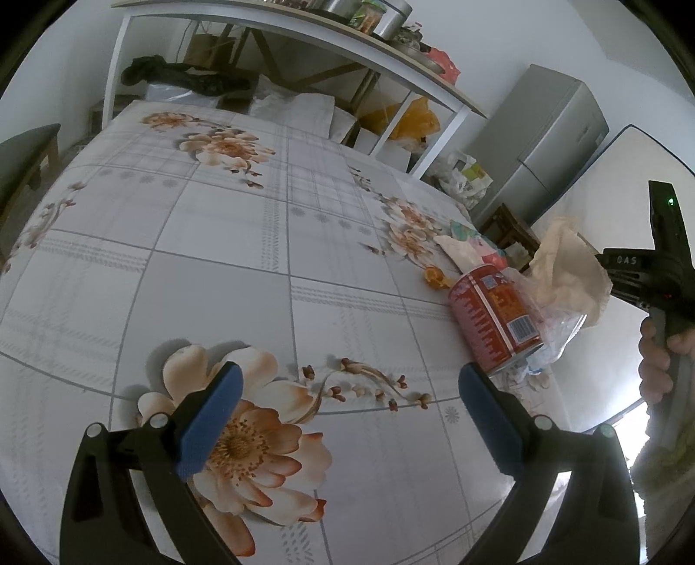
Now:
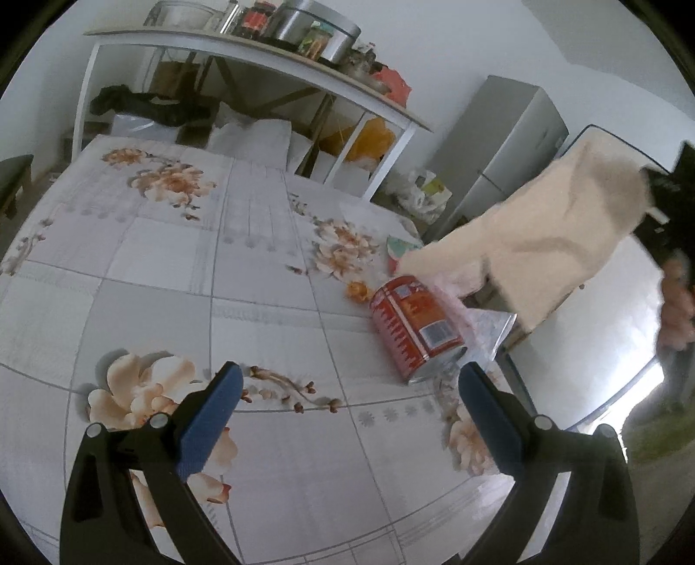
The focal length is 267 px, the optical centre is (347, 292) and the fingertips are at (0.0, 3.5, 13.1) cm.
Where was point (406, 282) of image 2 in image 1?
[491, 272]
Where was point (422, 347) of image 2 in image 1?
[508, 341]
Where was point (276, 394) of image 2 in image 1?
[369, 390]
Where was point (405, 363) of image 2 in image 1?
[488, 356]
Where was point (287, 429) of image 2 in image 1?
[382, 430]
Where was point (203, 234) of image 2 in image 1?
[268, 204]
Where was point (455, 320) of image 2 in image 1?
[532, 315]
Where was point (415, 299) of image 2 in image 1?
[501, 291]
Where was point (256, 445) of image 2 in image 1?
[351, 451]
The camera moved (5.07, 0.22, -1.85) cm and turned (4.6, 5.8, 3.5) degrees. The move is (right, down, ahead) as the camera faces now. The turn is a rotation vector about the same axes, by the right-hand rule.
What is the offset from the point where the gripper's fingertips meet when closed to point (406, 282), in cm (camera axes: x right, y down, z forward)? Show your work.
Match in image 1: (491, 272)
Lens distortion: too large to triangulate
Estimated depth ≈ 24.6 cm
Right of the camera ≈ 5.6 cm
Down from the camera ≈ -0.9 cm
From the fingertips = (right, down, depth) - fingertips = (5.6, -0.9, 24.6) - (0.0, 3.5, 13.1) = (5.6, -4.4, 11.5) cm
Between the fingers? no
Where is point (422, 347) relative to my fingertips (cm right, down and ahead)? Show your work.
Match in image 1: (508, 341)
Lens distortion: too large to triangulate
Estimated depth ≈ 20.8 cm
Right of the camera ≈ 6.1 cm
Down from the camera ≈ 4.4 cm
From the fingertips = (right, down, depth) - fingertips = (6.1, 4.4, 20.8) - (0.0, 3.5, 13.1) = (6.1, 0.9, 7.7) cm
Between the fingers? no
